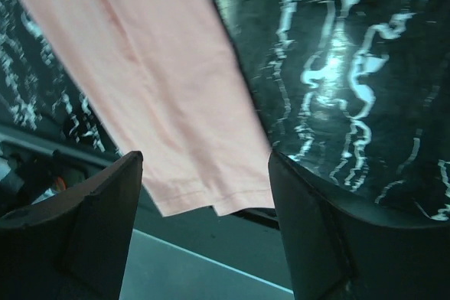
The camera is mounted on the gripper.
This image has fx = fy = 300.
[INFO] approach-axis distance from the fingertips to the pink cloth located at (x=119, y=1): 206 millimeters
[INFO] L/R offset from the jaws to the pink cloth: 88 millimeters to the left
